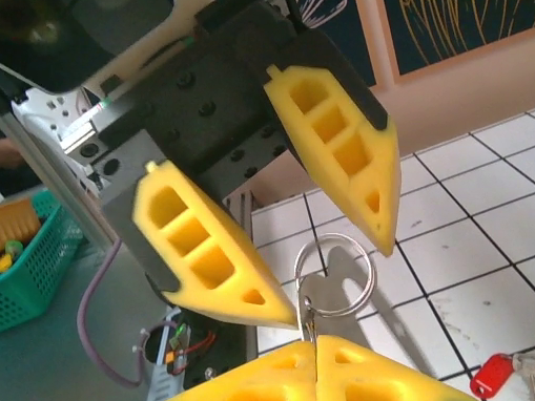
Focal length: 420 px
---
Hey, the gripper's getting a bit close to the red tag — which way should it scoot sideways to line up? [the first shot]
right
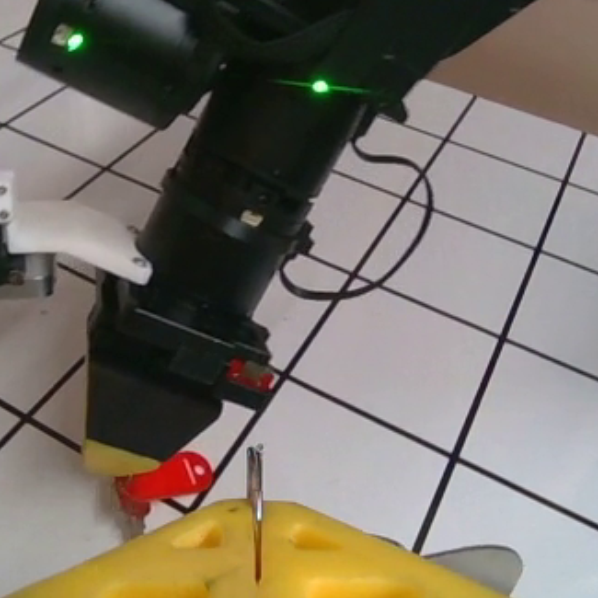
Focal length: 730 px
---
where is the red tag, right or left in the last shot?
left
